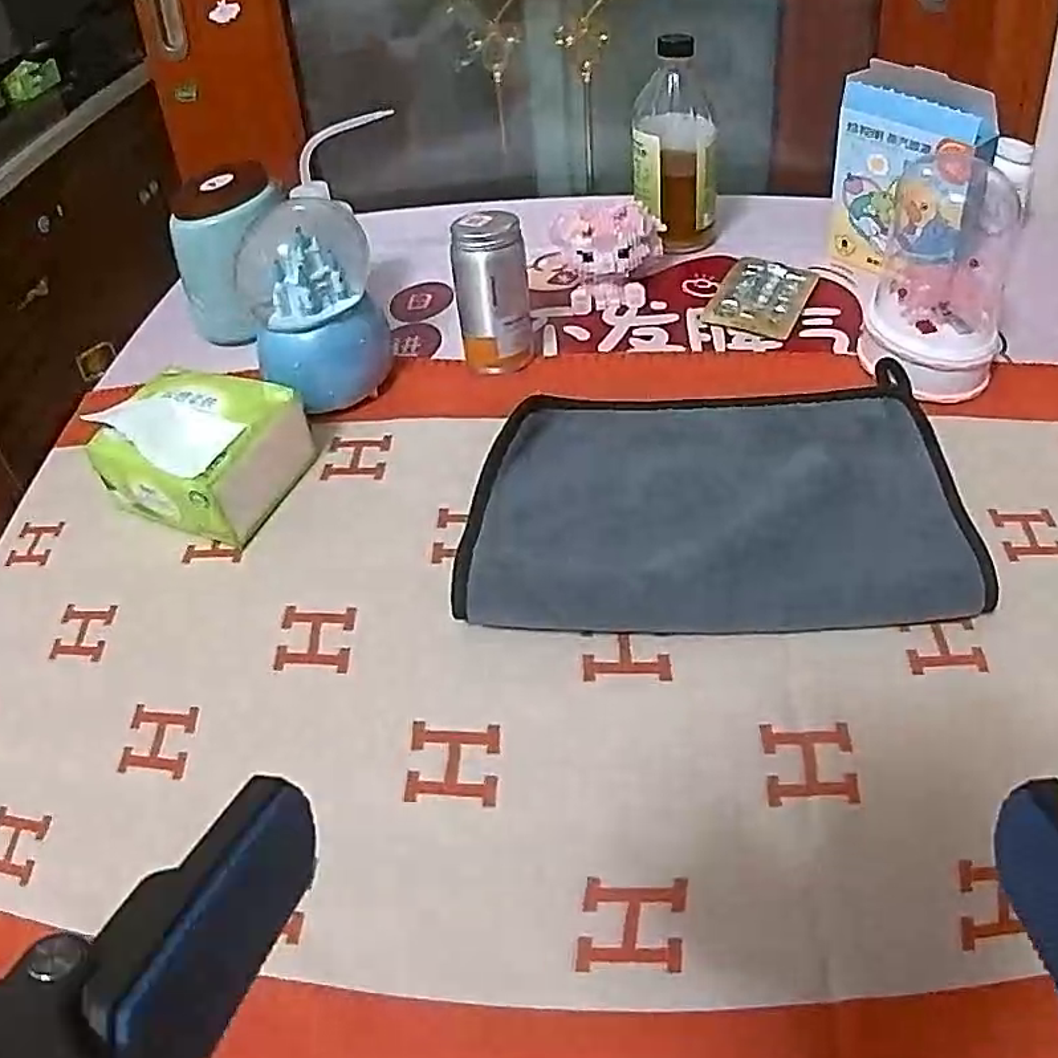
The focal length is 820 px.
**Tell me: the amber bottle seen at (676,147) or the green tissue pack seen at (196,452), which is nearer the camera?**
green tissue pack

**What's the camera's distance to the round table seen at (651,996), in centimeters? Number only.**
31

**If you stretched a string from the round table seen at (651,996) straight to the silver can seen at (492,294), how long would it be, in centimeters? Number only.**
45

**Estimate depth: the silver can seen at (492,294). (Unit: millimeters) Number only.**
540

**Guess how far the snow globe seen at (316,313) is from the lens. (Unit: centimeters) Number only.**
52

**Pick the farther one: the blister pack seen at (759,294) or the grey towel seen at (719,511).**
blister pack

